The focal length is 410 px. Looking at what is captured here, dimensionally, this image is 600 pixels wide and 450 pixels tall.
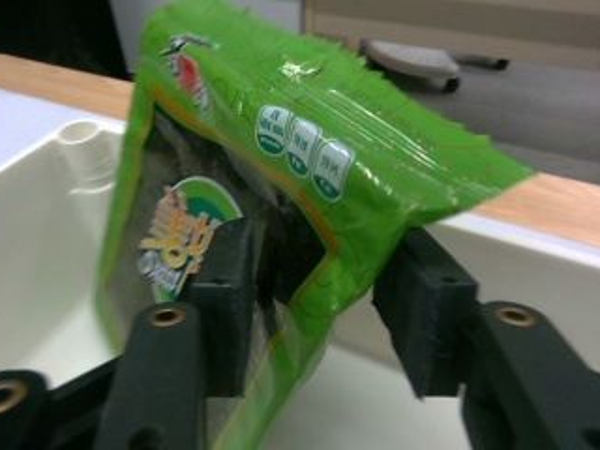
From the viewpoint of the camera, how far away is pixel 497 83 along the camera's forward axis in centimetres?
164.2

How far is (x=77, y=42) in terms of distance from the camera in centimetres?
128.4

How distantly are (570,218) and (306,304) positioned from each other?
25.2 cm

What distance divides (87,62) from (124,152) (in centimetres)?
144.9

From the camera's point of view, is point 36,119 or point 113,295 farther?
point 36,119

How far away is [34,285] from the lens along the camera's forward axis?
0.544ft

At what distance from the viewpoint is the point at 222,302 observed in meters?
0.07

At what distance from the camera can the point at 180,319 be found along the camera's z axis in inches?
2.57

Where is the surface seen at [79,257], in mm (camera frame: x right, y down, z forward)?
(-101, 15, 182)

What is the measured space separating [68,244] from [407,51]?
1652 mm

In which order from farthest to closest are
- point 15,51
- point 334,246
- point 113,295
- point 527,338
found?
1. point 15,51
2. point 113,295
3. point 334,246
4. point 527,338

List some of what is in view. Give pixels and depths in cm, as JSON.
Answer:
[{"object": "green snack packet", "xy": [261, 188], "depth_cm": 9.6}]

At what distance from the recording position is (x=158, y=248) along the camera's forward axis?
13.3 centimetres

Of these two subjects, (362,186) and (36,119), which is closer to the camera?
(362,186)

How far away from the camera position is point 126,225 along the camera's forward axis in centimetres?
15.3

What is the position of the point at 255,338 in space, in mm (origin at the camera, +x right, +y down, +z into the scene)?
(-11, 27, 98)

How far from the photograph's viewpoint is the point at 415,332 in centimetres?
7.9

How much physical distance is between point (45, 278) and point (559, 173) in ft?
4.57
